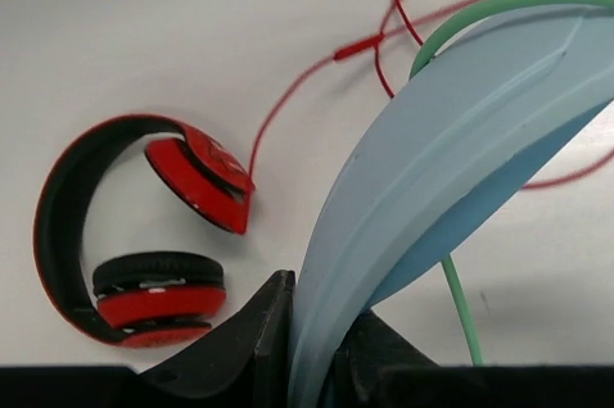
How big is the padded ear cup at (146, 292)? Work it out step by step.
Actual size: about 8.5 cm
Edges: (94, 291), (225, 294)
Apparent size = sqrt((225 - 94)^2 + (294 - 291)^2) = 131 px
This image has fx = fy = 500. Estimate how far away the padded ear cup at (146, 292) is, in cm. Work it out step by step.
Distance from the camera = focal length * actual size / apparent size = 500 * 8.5 / 131 = 32.4 cm
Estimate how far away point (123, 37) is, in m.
0.44
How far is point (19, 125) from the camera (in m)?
0.46
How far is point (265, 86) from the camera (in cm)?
39.8
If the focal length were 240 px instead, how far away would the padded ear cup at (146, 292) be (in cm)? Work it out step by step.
Distance from the camera = focal length * actual size / apparent size = 240 * 8.5 / 131 = 15.6 cm
